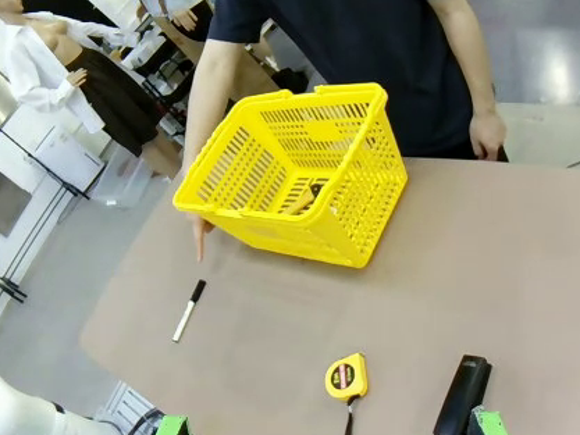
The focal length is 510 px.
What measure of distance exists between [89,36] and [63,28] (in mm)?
250

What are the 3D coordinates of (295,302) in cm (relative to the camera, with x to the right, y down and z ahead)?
(0.9, 14.0, 83.4)

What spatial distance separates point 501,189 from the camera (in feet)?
2.313

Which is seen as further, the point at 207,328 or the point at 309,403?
the point at 207,328

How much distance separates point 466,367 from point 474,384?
0.072ft

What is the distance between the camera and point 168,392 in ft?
2.944

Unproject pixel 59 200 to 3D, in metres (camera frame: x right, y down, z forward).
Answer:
(-1.844, -0.166, 3.785)

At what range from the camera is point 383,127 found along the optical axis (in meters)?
0.727

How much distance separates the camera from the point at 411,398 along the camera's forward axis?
61.2 cm

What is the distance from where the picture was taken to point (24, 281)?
3.793 meters

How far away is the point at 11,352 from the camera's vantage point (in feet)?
10.585

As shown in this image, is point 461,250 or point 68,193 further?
point 68,193

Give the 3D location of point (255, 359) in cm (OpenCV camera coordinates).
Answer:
(-5.9, 23.3, 81.3)

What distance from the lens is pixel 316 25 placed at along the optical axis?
0.840 meters

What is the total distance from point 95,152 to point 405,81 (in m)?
3.370

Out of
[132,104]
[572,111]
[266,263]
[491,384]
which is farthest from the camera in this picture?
[132,104]

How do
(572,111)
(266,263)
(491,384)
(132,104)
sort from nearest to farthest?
1. (491,384)
2. (266,263)
3. (572,111)
4. (132,104)

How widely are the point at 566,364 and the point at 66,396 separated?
8.249ft

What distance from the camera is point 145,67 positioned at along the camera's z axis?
9.077ft

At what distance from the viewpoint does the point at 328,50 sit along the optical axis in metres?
0.871

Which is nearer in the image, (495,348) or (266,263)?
(495,348)

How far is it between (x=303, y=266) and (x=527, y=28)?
1.938m

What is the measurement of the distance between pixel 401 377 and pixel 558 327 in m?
0.217
